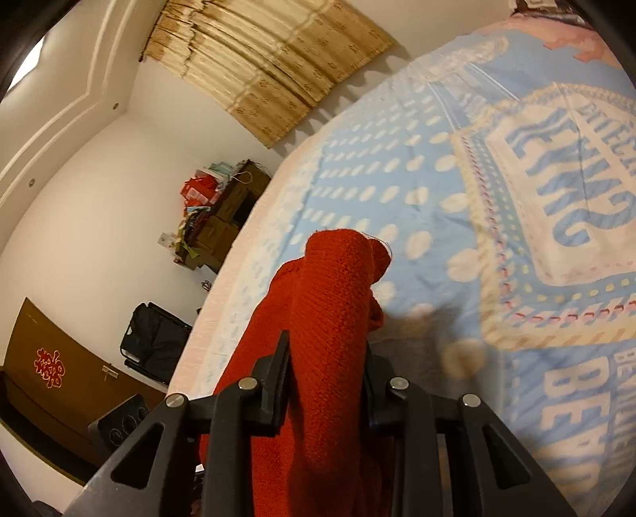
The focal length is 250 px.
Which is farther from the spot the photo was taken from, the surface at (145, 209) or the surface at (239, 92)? the surface at (145, 209)
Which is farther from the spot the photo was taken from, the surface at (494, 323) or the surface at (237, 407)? the surface at (494, 323)
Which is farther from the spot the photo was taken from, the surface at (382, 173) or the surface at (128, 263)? the surface at (128, 263)
